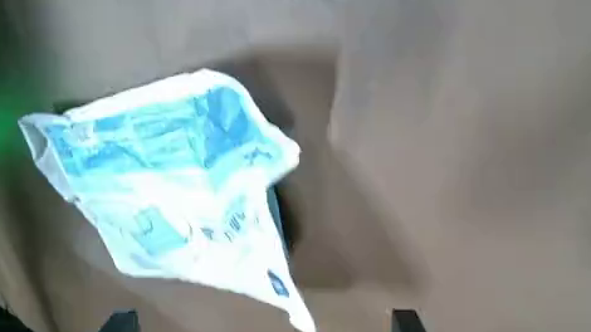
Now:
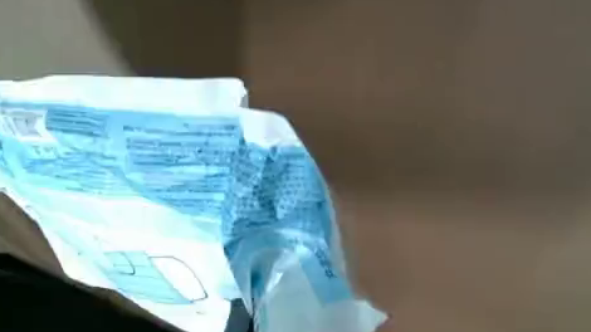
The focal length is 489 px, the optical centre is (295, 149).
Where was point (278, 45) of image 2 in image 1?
[355, 114]
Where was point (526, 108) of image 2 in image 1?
[569, 202]
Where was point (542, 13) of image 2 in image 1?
out of view
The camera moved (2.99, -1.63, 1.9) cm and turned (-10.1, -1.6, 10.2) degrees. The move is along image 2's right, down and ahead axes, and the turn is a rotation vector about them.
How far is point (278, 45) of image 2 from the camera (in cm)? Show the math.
In image 1: (355, 114)
Lens distortion: small
Without the rotation = (355, 114) rotated by (10.1, 1.6, -10.2) degrees = (356, 14)
Shift in x = 356 - 278 = 78 px
Pixels from centre = 356 - 295 = 61 px
Depth = (focal length * move right - pixels from centre * move ahead) / shift = (489 * 2.99 - 61 * 1.9) / 78 = (1462.11 - 115.9) / 78 = 1346.21 / 78 = 17.3 cm
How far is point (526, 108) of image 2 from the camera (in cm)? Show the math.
In image 1: (569, 202)
Lens distortion: small
Without the rotation = (569, 202) rotated by (10.1, 1.6, -10.2) degrees = (586, 64)
Shift in x = 586 - 526 = 60 px
Pixels from centre = 586 - 295 = 291 px
Depth = (focal length * move right - pixels from centre * move ahead) / shift = (489 * 2.99 - 291 * 1.9) / 60 = (1462.11 - 552.9) / 60 = 909.21 / 60 = 15.2 cm
